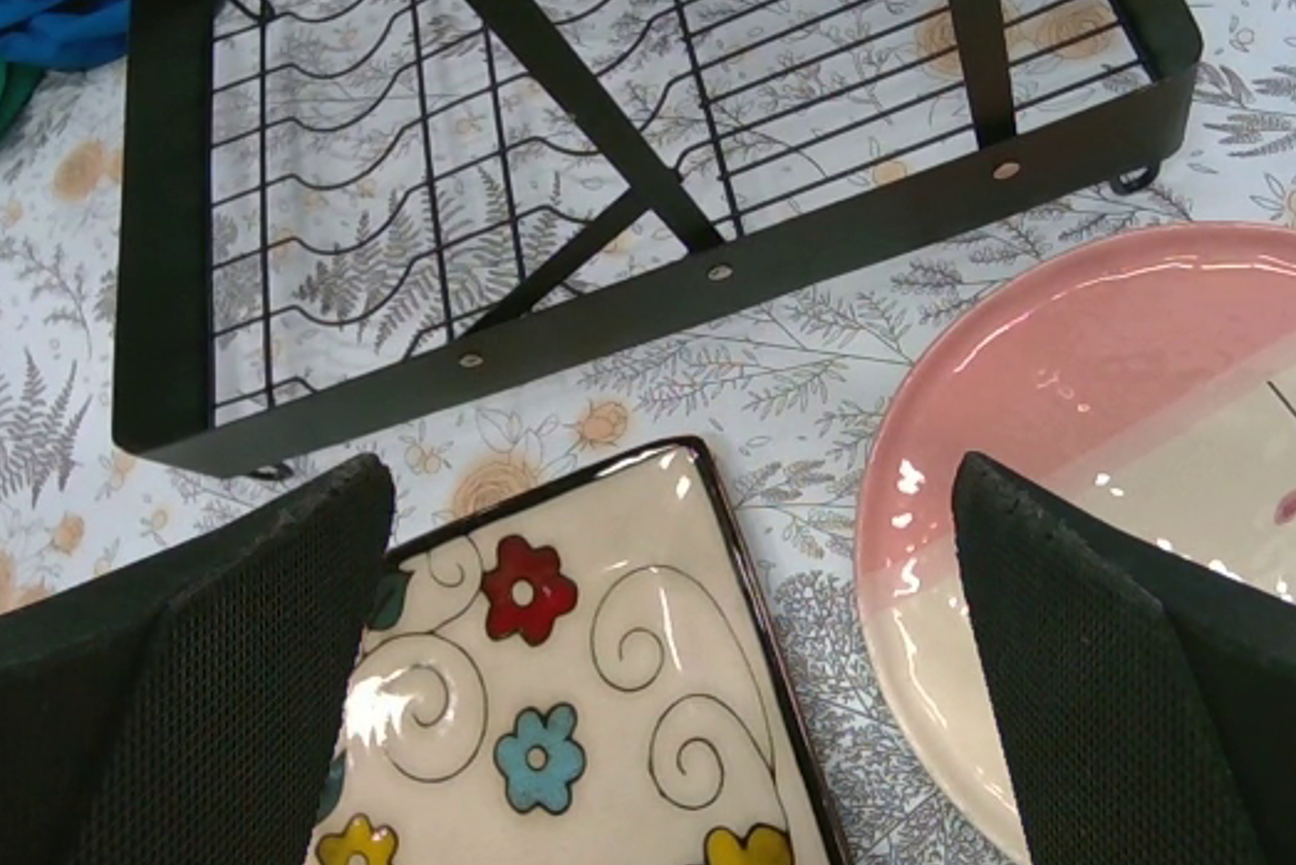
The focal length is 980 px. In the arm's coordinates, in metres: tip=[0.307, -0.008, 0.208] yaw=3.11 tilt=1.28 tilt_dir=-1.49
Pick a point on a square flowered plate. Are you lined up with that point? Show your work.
Square flowered plate: pixel (573, 749)
Going straight down, the gripper lands at: (877, 618)
Error right in the image: about -0.107 m
Error up in the image: about -0.039 m
Image right, in the arm's axes = (cos(yaw), sin(yaw)) = (cos(3.11), sin(3.11)) = (-1.000, 0.032)
Image up, in the arm's axes = (-sin(yaw), cos(yaw)) = (-0.032, -1.000)
Move = error right * image right + error up * image up = -0.107 * (-1.000, 0.032) + (-0.039) * (-0.032, -1.000) = (0.108, 0.036) m
New position = tip + move = (0.307, -0.008) + (0.108, 0.036) = (0.415, 0.028) m
Length of the move = sqrt(0.108^2 + 0.036^2) = 0.114 m
Lined up (within 0.02 m)? 0.114 >= 0.02, so no
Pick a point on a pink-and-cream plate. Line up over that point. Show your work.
Pink-and-cream plate: pixel (1240, 390)
Going straight down, the gripper lands at: (877, 618)
Error right in the image: about 0.116 m
Error up in the image: about 0.063 m
Image right, in the arm's axes = (cos(yaw), sin(yaw)) = (cos(3.11), sin(3.11)) = (-1.000, 0.032)
Image up, in the arm's axes = (-sin(yaw), cos(yaw)) = (-0.032, -1.000)
Move = error right * image right + error up * image up = 0.116 * (-1.000, 0.032) + 0.063 * (-0.032, -1.000) = (-0.118, -0.059) m
New position = tip + move = (0.307, -0.008) + (-0.118, -0.059) = (0.189, -0.067) m
Length of the move = sqrt((-0.118)^2 + (-0.059)^2) = 0.132 m
Already lined up (within 0.02 m)? 0.132 >= 0.02, so no
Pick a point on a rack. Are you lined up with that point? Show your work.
Rack: pixel (662, 110)
Going straight down, the gripper lands at: (877, 618)
Error right in the image: about -0.077 m
Error up in the image: about 0.217 m
Image right, in the arm's axes = (cos(yaw), sin(yaw)) = (cos(3.11), sin(3.11)) = (-1.000, 0.032)
Image up, in the arm's axes = (-sin(yaw), cos(yaw)) = (-0.032, -1.000)
Move = error right * image right + error up * image up = -0.077 * (-1.000, 0.032) + 0.217 * (-0.032, -1.000) = (0.070, -0.219) m
New position = tip + move = (0.307, -0.008) + (0.070, -0.219) = (0.377, -0.227) m
Length of the move = sqrt(0.070^2 + (-0.219)^2) = 0.230 m
Lined up (within 0.02 m)? 0.230 >= 0.02, so no
